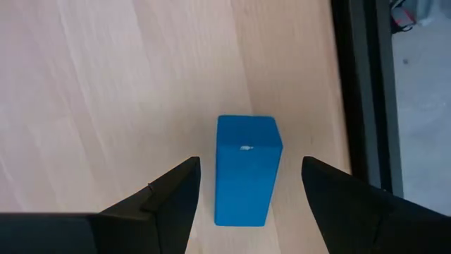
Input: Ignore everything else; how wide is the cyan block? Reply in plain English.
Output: In reality, the cyan block is 3.1 cm wide.
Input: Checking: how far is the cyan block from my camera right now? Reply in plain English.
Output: In this image, the depth of the cyan block is roughly 11.1 cm.
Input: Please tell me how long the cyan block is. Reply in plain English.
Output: Tip to tip, the cyan block measures about 6.6 cm.
